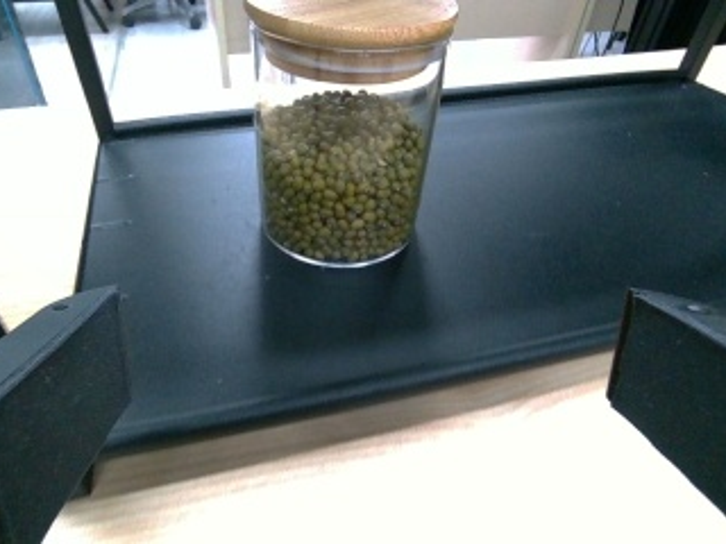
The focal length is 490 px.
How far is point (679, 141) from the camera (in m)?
0.266
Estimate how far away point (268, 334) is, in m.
0.162
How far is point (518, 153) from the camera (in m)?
0.255
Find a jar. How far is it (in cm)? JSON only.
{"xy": [350, 55], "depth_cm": 13.6}
